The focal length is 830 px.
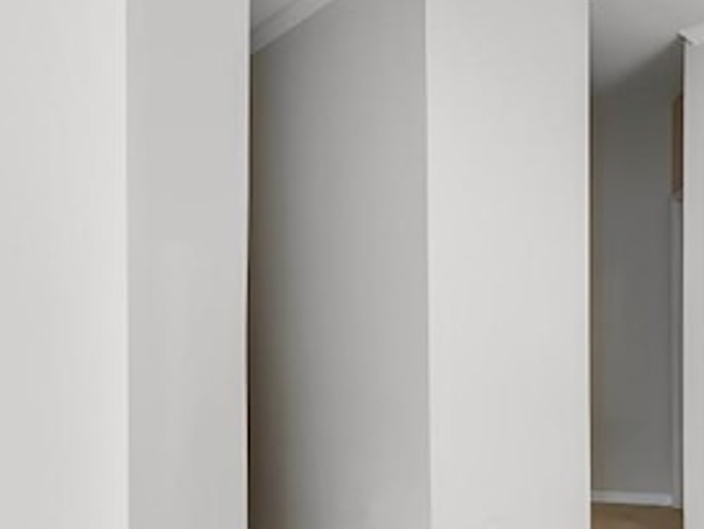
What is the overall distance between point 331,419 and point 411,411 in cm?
55

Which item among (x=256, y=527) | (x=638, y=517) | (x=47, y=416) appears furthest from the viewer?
(x=638, y=517)

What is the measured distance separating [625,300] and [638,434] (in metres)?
0.96

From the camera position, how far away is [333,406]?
3729 millimetres

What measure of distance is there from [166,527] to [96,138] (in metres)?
0.77

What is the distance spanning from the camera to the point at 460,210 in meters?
3.37

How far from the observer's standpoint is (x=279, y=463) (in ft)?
13.4

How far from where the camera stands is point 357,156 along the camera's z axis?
366 cm

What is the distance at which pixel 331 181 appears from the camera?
3813mm

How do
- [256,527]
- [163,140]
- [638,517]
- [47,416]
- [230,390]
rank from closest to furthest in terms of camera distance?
1. [47,416]
2. [163,140]
3. [230,390]
4. [256,527]
5. [638,517]

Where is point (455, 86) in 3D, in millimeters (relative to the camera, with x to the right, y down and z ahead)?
(393, -694, 3390)

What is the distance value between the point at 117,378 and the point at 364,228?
2.22 meters

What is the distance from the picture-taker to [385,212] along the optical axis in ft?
11.4

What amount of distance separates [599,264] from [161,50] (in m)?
5.06

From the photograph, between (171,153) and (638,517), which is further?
(638,517)

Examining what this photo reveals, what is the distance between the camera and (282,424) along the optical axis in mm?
4083

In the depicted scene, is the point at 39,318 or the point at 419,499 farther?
the point at 419,499

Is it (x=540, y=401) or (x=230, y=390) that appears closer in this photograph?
(x=230, y=390)

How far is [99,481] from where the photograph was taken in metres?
1.39

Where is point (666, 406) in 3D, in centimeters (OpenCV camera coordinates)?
(219, 102, 606)

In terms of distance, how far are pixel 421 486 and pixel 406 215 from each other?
42.0 inches

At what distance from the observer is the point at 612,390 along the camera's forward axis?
613 centimetres

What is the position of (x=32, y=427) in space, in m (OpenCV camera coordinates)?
(-0.52, 0.26, 1.29)
